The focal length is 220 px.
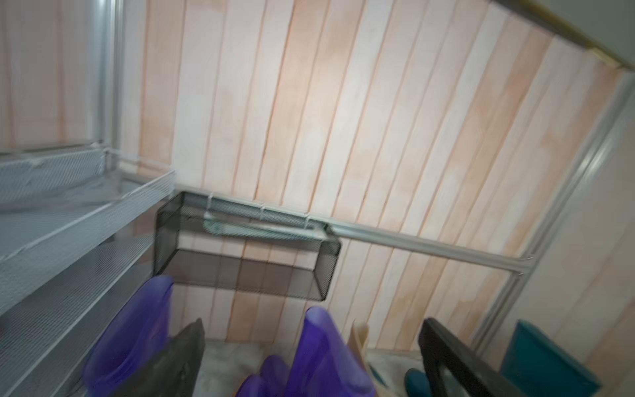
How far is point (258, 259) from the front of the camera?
569mm

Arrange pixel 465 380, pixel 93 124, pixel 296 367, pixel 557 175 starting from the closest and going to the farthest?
pixel 465 380 < pixel 296 367 < pixel 93 124 < pixel 557 175

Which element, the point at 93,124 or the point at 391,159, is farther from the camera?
the point at 391,159

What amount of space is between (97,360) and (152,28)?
1.637 ft

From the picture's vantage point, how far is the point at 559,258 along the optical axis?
67.3 centimetres

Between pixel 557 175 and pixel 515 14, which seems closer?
pixel 515 14

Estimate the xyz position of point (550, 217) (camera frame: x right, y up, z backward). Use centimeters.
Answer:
(74.5, -4.2, -69.2)

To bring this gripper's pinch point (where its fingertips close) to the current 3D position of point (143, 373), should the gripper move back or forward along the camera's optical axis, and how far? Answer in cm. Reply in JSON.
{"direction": "back", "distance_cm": 2.9}

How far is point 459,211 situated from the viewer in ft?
2.160

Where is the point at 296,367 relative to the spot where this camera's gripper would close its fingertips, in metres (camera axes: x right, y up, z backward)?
(-0.027, -0.222, -0.297)

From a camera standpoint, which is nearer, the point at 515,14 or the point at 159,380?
the point at 159,380

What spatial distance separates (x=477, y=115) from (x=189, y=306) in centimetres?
88.0

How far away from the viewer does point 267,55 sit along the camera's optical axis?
17.91 inches

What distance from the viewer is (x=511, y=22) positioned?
0.524 m

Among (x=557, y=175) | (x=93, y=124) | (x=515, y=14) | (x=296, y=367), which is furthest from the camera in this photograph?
(x=557, y=175)

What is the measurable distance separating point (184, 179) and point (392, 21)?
1.823 ft

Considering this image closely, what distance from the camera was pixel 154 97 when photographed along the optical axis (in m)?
0.445

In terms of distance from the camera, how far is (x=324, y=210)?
0.580 metres

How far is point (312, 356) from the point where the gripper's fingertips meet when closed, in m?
0.339

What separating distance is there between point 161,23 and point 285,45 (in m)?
0.229

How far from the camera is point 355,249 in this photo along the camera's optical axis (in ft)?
2.081

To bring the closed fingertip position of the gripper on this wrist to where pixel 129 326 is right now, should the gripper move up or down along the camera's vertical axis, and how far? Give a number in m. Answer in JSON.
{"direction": "down", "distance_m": 0.106}

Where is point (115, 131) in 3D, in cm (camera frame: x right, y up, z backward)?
(-38.8, 13.3, -43.9)

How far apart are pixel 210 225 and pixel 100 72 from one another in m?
0.338

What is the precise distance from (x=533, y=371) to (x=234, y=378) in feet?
2.336

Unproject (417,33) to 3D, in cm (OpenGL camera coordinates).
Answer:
(23.6, 35.3, -49.4)

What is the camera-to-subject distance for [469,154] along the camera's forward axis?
0.612 m
